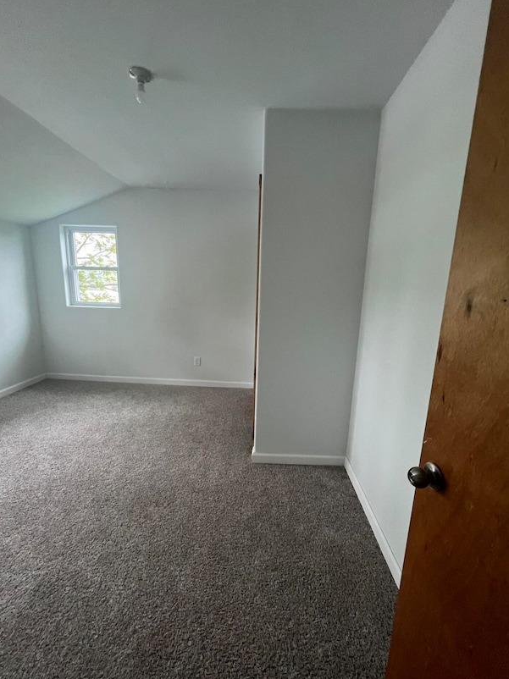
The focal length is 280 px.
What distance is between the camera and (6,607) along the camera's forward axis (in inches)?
45.4

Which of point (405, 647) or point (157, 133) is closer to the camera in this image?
point (405, 647)

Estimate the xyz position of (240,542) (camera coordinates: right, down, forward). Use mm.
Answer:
(-73, 1099, 1481)

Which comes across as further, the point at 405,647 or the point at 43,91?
the point at 43,91

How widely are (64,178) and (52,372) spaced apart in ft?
8.28

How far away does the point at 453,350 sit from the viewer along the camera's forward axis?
0.61 meters

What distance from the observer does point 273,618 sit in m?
1.13

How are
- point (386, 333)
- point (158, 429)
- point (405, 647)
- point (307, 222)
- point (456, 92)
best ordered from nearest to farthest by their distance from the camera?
1. point (405, 647)
2. point (456, 92)
3. point (386, 333)
4. point (307, 222)
5. point (158, 429)

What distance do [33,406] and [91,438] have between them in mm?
1132

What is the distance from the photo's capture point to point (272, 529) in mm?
1567

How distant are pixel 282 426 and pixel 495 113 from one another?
1.94 meters

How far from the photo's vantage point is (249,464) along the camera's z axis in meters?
2.15

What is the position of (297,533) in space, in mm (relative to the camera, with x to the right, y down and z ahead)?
(243, 1096, 1541)

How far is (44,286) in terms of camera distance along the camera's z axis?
3.72m

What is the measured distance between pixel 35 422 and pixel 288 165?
317 cm

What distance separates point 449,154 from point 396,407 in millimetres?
1095

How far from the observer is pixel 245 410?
3.11m

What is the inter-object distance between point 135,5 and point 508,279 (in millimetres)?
1618

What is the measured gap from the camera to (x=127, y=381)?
3.85 metres

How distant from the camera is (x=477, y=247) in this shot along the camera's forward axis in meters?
0.56

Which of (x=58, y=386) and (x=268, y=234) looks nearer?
(x=268, y=234)

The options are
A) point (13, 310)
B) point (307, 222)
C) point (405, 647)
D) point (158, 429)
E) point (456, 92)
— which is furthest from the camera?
point (13, 310)

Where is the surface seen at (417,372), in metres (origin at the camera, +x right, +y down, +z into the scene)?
(0.72, 0.15, 1.22)
